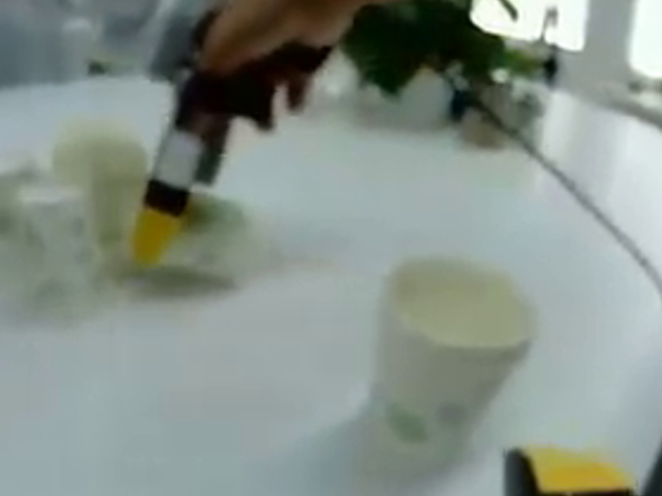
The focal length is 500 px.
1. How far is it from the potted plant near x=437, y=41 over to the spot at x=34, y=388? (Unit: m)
0.756 meters
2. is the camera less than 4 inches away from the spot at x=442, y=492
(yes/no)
no
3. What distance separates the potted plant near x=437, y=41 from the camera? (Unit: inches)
30.3 inches
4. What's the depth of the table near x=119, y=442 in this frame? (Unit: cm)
22.6 centimeters
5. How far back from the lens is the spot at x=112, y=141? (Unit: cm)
37.7 centimeters
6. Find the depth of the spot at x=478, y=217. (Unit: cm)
55.6 centimeters
